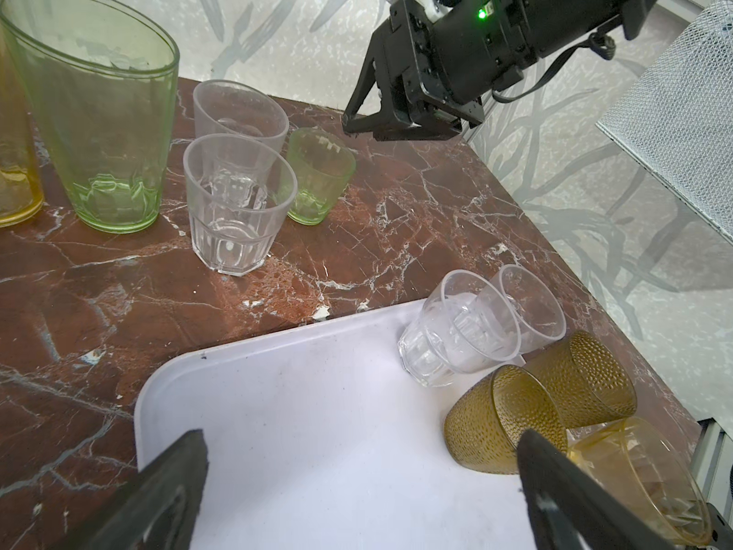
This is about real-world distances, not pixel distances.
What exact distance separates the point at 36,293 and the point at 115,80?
5.98 inches

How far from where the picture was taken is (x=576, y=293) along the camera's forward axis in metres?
0.577

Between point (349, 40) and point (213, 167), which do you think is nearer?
point (213, 167)

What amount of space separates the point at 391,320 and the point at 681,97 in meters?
0.603

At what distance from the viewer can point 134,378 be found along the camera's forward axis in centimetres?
21.2

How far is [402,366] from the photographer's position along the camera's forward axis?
313mm

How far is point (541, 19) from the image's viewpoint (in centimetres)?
17.9

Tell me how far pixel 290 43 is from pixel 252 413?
20.06 inches

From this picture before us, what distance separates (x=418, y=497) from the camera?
24.8cm

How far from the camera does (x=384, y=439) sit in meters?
0.263

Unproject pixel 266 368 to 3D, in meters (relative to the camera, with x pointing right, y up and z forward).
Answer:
(-0.081, -0.071, 0.252)

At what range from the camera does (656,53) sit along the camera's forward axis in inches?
21.08

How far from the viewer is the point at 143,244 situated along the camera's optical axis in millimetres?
267

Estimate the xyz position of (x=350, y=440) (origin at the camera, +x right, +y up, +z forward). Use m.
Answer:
(-0.013, -0.125, 0.250)

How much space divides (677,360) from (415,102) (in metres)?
0.685

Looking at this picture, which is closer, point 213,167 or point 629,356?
point 213,167

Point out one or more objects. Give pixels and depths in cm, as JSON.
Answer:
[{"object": "lilac tray", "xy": [330, 429], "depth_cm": 24.8}]

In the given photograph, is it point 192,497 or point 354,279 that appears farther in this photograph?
point 354,279
